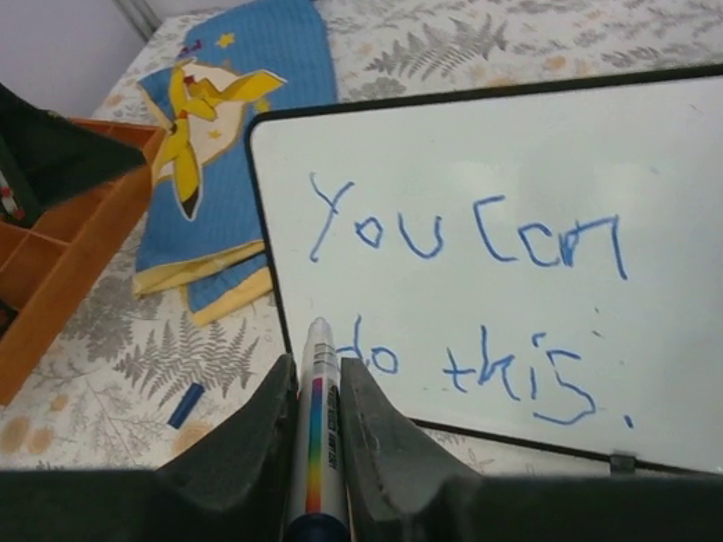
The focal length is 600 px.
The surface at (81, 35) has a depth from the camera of 89.0 cm.
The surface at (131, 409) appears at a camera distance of 52.3 cm.
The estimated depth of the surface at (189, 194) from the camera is 63.9 cm.
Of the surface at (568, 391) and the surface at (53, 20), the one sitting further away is the surface at (53, 20).
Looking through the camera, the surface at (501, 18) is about 65.1 cm away.
